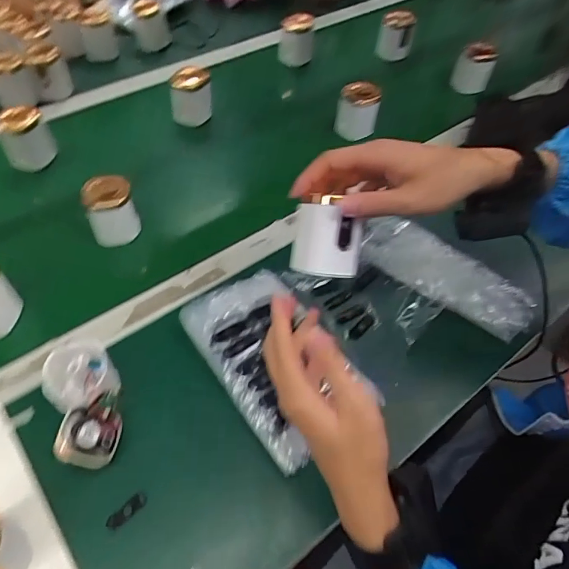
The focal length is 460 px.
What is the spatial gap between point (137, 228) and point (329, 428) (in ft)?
1.294

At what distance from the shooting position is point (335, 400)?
0.355m

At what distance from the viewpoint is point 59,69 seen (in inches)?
30.74

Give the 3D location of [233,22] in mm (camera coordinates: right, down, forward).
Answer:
(-114, -583, 1018)

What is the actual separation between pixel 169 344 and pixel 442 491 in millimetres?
392

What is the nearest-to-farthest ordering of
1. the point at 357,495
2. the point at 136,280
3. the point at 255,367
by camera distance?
the point at 357,495 < the point at 255,367 < the point at 136,280

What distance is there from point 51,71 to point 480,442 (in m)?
0.882

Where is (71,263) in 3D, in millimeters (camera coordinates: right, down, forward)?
(-346, -35, 743)

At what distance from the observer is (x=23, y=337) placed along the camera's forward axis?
29.60 inches

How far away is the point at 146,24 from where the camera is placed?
92.2 cm

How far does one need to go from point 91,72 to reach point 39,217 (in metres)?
0.307

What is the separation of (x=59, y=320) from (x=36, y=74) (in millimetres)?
412

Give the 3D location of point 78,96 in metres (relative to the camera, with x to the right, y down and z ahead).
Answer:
(-0.368, -0.337, 0.818)

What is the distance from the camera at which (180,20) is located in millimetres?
990

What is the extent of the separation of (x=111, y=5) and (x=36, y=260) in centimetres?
57.7

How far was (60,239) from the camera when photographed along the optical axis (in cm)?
72.1

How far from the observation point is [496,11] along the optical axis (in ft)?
3.294

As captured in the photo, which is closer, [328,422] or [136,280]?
[328,422]

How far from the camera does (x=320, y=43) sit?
971 millimetres

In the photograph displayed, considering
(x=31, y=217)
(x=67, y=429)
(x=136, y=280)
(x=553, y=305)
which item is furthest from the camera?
(x=136, y=280)

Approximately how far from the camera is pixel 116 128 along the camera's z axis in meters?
0.763

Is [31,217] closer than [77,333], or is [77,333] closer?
[77,333]
